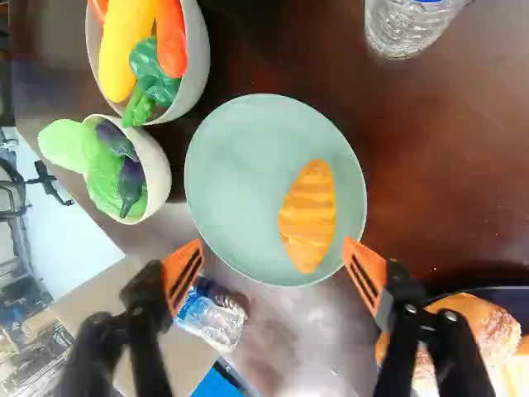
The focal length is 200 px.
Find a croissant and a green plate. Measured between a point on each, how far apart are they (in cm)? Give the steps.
Croissant: pixel (310, 216), depth: about 21.1 cm
Green plate: pixel (227, 193), depth: about 28.9 cm
Gap in the image plane: about 11.0 cm
Depth gap = 28.9 - 21.1 = 7.8 cm
Straight-line distance = sqrt(gap in the image plane^2 + depth gap^2) = sqrt(11.0^2 + 7.8^2) = 13.5 cm
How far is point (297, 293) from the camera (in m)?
0.301
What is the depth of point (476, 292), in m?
0.191
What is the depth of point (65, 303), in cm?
57.2
